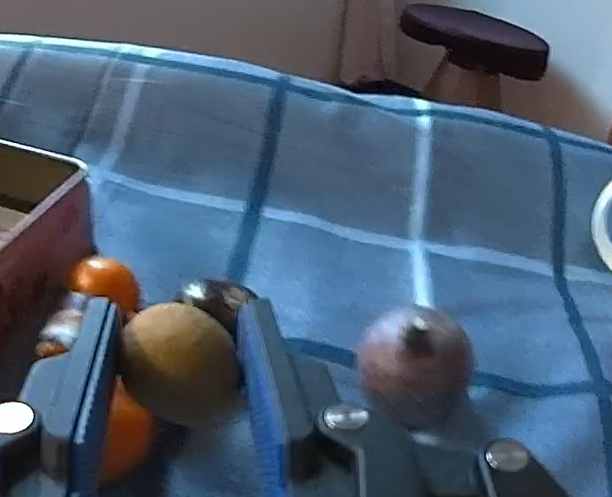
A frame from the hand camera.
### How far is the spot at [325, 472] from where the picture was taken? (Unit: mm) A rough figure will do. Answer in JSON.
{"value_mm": 78}

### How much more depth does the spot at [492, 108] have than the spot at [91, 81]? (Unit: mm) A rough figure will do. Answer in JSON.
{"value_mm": 1654}

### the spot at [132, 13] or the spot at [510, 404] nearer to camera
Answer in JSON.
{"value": "spot at [510, 404]"}

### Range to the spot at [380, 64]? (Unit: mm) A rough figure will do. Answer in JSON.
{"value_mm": 2443}

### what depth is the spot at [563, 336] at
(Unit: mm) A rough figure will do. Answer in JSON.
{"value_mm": 287}

